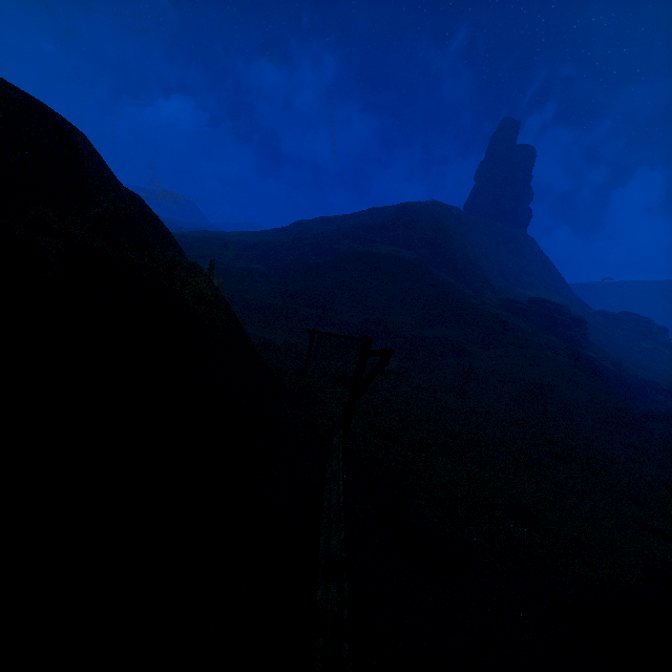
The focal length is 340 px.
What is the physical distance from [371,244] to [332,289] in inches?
620

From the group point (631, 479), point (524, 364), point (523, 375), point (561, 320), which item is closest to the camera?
point (631, 479)

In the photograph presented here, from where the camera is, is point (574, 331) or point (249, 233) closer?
point (574, 331)

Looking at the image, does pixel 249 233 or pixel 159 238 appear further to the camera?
pixel 249 233

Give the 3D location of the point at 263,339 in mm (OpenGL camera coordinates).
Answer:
(-4025, -203, -18531)

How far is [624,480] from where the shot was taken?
12000 millimetres

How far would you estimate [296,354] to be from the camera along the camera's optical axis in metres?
19.7

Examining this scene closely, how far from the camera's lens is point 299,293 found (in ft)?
115

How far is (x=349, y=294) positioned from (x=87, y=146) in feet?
94.6

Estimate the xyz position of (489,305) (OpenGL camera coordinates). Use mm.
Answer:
(17368, 3497, -37938)

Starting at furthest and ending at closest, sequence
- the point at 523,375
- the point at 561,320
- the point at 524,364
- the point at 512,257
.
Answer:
1. the point at 512,257
2. the point at 561,320
3. the point at 524,364
4. the point at 523,375

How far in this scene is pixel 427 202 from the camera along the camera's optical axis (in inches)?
2409

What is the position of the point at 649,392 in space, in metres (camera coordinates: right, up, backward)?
(34.92, -6.26, -37.44)

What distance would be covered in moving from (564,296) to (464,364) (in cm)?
6186

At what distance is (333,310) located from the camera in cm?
3434

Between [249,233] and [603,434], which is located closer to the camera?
[603,434]

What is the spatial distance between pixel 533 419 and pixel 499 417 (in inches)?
110

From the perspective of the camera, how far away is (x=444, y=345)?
97.8ft

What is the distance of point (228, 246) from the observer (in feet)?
165

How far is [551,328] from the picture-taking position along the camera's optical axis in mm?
41000

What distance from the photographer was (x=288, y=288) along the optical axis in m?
36.1

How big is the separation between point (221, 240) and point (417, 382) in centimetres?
4182

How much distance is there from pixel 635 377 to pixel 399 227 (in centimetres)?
3591
